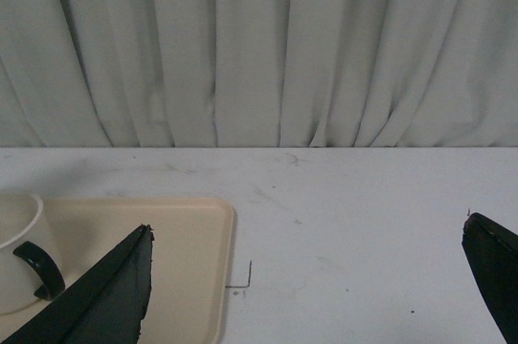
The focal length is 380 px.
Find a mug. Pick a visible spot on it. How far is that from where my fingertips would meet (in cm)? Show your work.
Where the fingertips would meet: at (292, 227), depth ~ 10.0 cm
Mug: at (7, 254), depth ~ 33.2 cm
Ahead = object depth - fingertip depth = 33.2 - 10.0 = 23.2 cm
Right of the fingertips ~ -23.2 cm
Down from the fingertips ~ 7.7 cm
Straight-line distance = sqrt(ahead**2 + right**2 + down**2) = sqrt(23.2**2 + (-23.2)**2 + 7.7**2) = 33.7 cm
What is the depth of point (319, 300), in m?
0.382
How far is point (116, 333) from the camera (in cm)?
8.2
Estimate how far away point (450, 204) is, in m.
0.505
